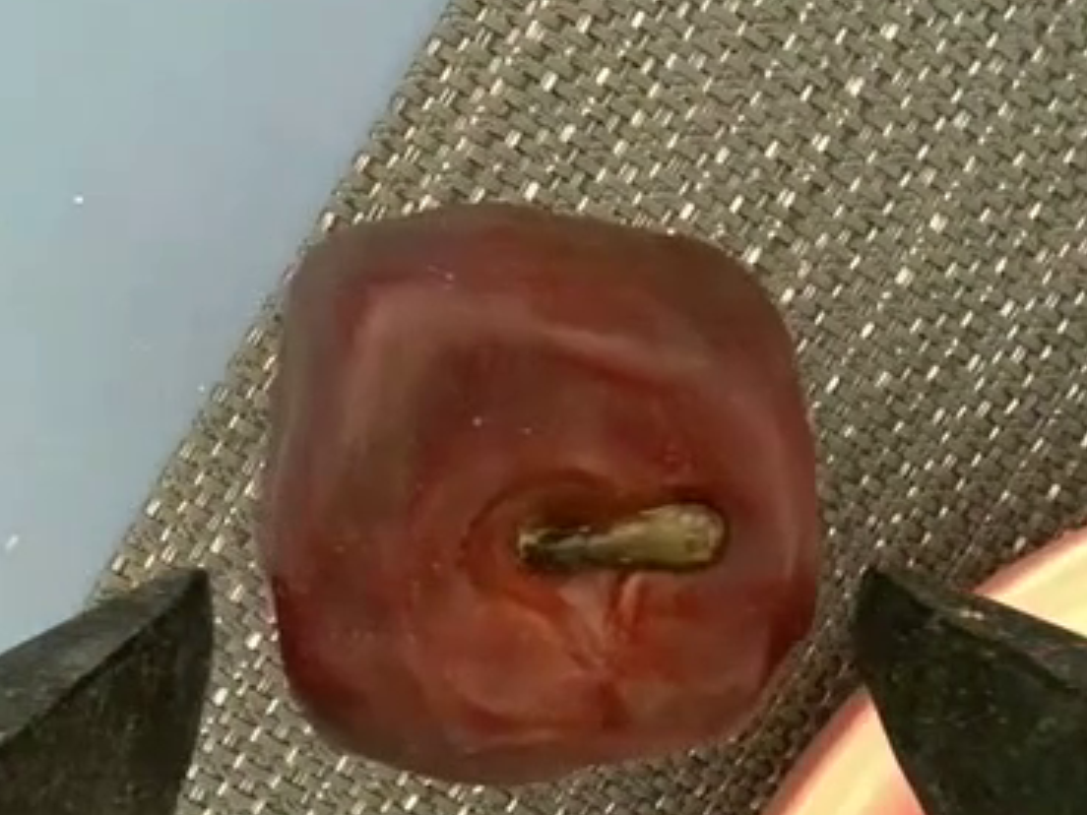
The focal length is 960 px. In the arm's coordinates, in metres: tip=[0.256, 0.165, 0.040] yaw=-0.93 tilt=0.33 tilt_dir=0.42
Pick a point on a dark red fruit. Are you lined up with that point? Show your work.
Dark red fruit: at (536, 500)
Spot straight below the gripper: (557, 618)
Offset right in the picture ≈ -0.006 m
Offset up in the picture ≈ 0.016 m
Picture right, in the arm's axes = (cos(yaw), sin(yaw)) = (cos(-0.93), sin(-0.93)) = (0.598, -0.802)
Picture up, in the arm's axes = (-sin(yaw), cos(yaw)) = (0.802, 0.598)
Move = offset right * picture right + offset up * picture up = -0.006 * (0.598, -0.802) + 0.016 * (0.802, 0.598) = (0.009, 0.014) m
Target = tip + move = (0.256, 0.165) + (0.009, 0.014) = (0.265, 0.179) m
Length of the move = sqrt(0.009^2 + 0.014^2) = 0.017 m
Lined up (within 0.02 m)? 0.017 < 0.02, so yes
